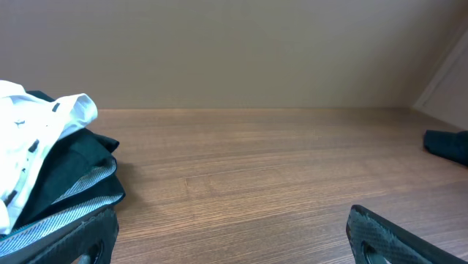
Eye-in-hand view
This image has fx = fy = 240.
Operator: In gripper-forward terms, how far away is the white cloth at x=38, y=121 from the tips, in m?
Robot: Roughly 0.156 meters.
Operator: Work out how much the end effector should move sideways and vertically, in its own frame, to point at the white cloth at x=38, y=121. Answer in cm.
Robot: Move 20.7 centimeters to the left and 2.6 centimeters down.
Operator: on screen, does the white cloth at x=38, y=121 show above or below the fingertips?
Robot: The white cloth at x=38, y=121 appears above the fingertips in the picture.
